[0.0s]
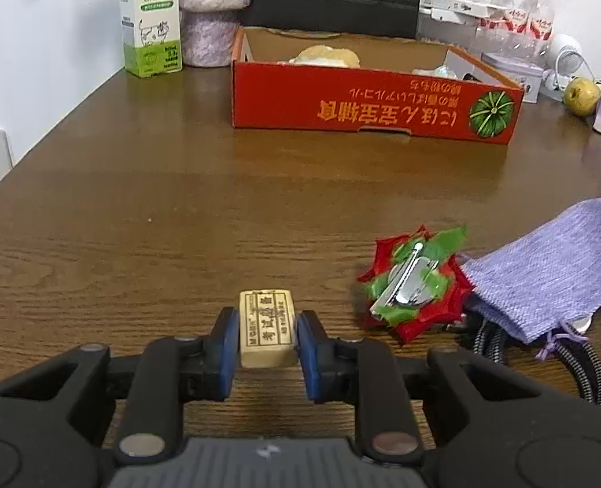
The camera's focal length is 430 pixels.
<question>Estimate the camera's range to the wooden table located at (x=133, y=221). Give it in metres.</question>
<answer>The wooden table located at (x=133, y=221) lies at roughly 0.291 meters from the camera.</answer>
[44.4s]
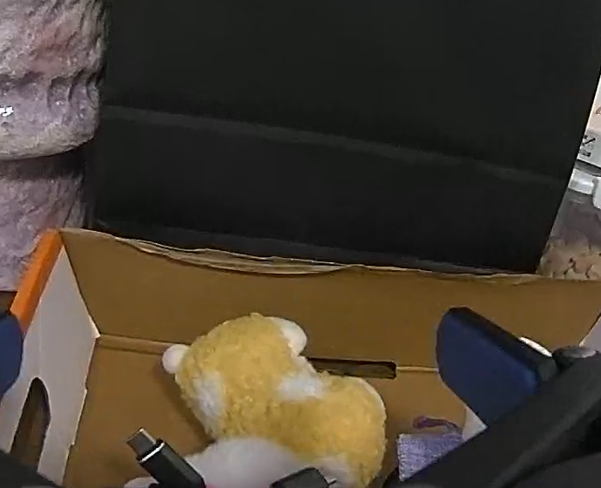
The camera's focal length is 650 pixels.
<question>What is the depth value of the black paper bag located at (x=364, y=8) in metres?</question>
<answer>From the lens, the black paper bag located at (x=364, y=8) is about 0.295 meters away.</answer>
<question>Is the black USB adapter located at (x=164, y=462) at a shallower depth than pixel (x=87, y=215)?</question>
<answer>yes</answer>
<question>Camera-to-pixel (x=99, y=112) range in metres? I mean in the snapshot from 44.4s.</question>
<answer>The z-distance from the camera to pixel (x=99, y=112) is 0.317 meters.</answer>
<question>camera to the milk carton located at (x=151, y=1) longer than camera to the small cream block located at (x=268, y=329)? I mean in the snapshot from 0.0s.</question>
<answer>yes</answer>
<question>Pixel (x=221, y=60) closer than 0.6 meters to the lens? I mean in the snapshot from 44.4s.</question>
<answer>yes</answer>
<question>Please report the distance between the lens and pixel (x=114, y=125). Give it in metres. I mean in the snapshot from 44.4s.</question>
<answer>Pixel (x=114, y=125) has a depth from the camera of 0.315 meters.</answer>
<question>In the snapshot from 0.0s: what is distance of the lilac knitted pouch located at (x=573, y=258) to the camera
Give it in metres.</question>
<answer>The camera sees the lilac knitted pouch located at (x=573, y=258) at a depth of 0.227 meters.</answer>
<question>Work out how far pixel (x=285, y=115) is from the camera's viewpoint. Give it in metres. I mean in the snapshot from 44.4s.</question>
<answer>Pixel (x=285, y=115) is at a depth of 0.319 meters.</answer>
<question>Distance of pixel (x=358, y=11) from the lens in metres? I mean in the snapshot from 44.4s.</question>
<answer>Judging by eye, pixel (x=358, y=11) is 0.296 meters from the camera.</answer>
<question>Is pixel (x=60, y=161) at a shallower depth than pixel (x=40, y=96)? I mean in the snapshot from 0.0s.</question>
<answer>yes</answer>
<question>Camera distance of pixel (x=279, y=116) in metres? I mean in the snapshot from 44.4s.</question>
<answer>Judging by eye, pixel (x=279, y=116) is 0.319 meters from the camera.</answer>
